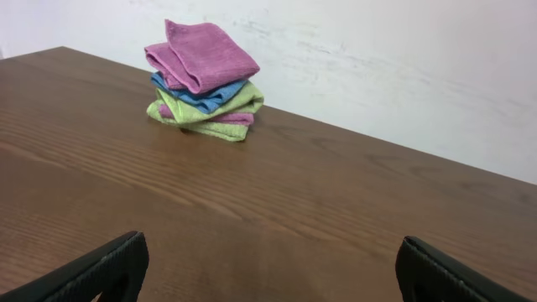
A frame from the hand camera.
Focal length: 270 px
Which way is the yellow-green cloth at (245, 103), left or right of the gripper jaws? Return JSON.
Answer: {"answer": "left"}
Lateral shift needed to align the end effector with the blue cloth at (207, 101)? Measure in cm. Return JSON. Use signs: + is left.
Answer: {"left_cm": 9.7}
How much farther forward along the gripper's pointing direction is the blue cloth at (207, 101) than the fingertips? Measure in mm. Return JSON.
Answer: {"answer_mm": 338}
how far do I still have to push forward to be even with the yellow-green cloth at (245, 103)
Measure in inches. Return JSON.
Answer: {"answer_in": 14.7}
